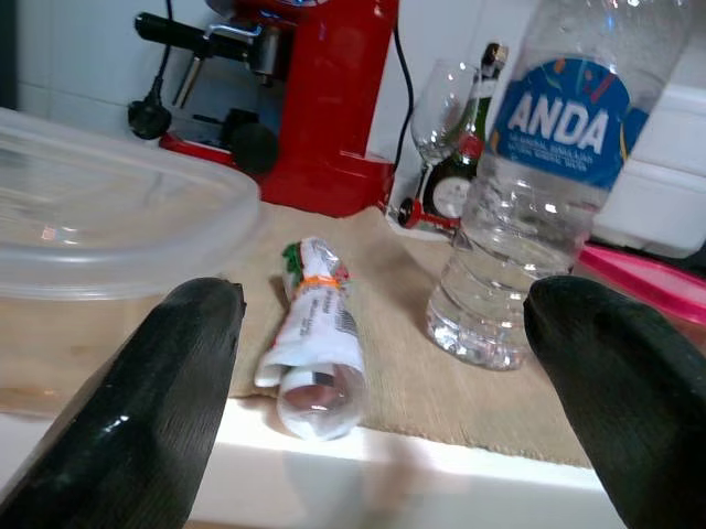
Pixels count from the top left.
The spot at [252, 445] or the spot at [672, 190]: which one is farther away from the camera?
A: the spot at [672, 190] B: the spot at [252, 445]
Answer: A
Tell me how far it is between the spot at [329, 498] and the spot at [672, 190].
A: 53.5 centimeters B: 28.5 centimeters
Answer: A
Let me know the depth of the spot at [328, 215].
A: 25.0 centimeters B: 48.2 centimeters C: 12.9 centimeters
Answer: B
The spot at [202, 312] closer than 5 centimeters to the lens?
A: Yes B: No
Answer: B
Give an estimate of the distance between the spot at [328, 215] and the spot at [202, 312].
A: 40.8 centimeters B: 20.9 centimeters C: 79.4 centimeters D: 154.6 centimeters
Answer: A
What's the front-to-back distance from the spot at [329, 498] to the spot at [630, 140], relative to the camera?
A: 3.4 centimeters B: 6.4 centimeters
Answer: A
distance from the spot at [630, 140] to the spot at [341, 402]?
A: 106.9 centimeters B: 16.0 centimeters C: 30.1 centimeters D: 56.8 centimeters
Answer: B
